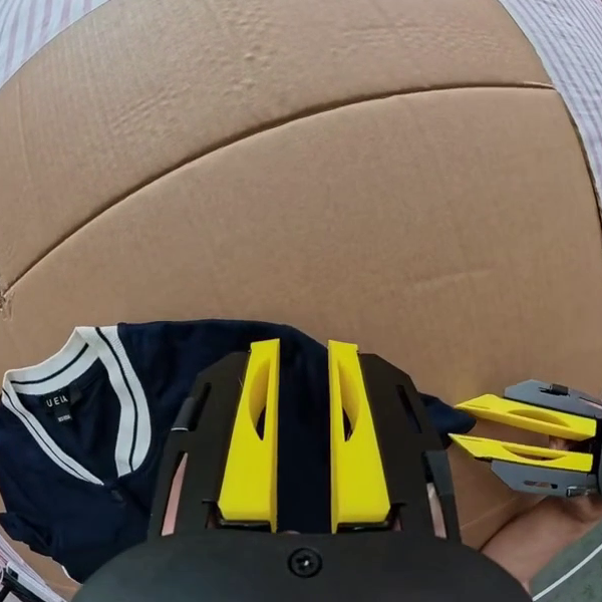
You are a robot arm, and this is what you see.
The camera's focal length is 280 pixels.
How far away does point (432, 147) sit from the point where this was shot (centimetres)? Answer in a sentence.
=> Relative to the camera, point (432, 147) sits at a depth of 25 centimetres.
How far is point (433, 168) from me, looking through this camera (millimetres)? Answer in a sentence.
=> Looking through the camera, point (433, 168) is about 252 millimetres away.
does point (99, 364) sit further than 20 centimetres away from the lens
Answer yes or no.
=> Yes
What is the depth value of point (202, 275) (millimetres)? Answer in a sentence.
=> The distance from the camera to point (202, 275) is 256 millimetres.
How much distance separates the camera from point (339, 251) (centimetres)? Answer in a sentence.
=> The distance between the lens and point (339, 251) is 26 centimetres.
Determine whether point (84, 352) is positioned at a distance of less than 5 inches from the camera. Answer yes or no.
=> No
